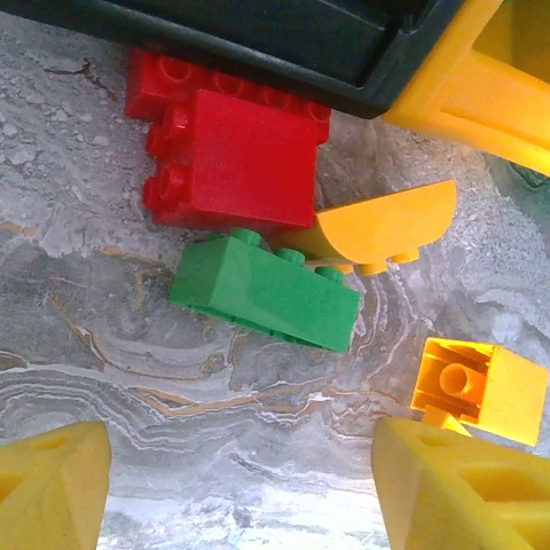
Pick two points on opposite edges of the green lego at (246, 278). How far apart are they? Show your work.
Actual span ≈ 5.6 cm
Edges: (182, 258), (357, 315)
Apparent span = √((357 - 182)² + (315 - 258)²) = 184 px
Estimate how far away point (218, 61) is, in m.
0.120
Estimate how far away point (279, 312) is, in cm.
12.4
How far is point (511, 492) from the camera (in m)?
0.069
